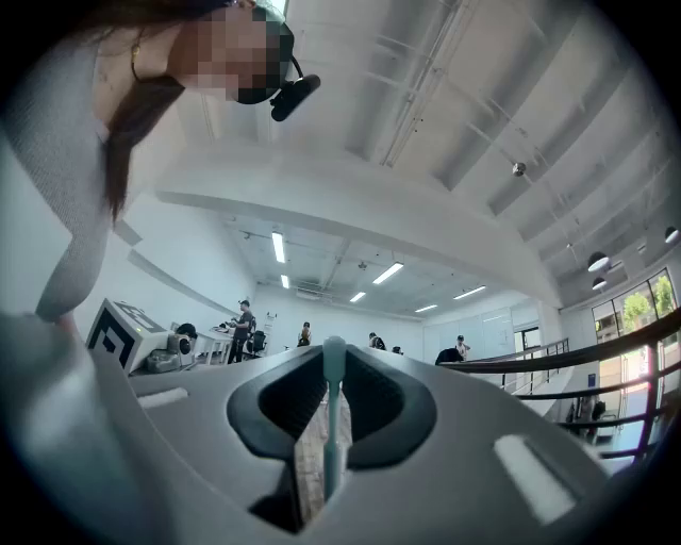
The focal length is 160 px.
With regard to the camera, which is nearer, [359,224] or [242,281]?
[359,224]

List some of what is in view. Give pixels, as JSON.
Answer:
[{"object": "toothbrush", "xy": [332, 427]}]

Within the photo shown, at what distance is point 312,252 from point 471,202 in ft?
12.083

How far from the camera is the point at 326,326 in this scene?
552.3 centimetres

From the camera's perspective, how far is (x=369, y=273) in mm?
4876

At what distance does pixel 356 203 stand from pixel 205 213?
2.937 meters

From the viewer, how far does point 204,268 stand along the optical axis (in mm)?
2822

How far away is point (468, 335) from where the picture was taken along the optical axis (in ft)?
13.169

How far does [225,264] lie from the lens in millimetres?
3556

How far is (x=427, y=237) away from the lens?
1.573 meters

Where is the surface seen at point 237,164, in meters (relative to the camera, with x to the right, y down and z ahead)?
(-1.105, -1.134, 1.380)

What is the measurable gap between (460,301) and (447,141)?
16.489 feet

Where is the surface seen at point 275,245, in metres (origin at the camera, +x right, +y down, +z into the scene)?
(-1.298, -0.479, 3.057)

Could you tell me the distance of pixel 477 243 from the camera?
1.826m

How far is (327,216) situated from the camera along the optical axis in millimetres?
1361

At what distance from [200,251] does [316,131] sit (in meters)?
2.988

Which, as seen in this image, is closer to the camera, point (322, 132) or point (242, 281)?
point (322, 132)

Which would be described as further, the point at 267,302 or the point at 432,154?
the point at 267,302
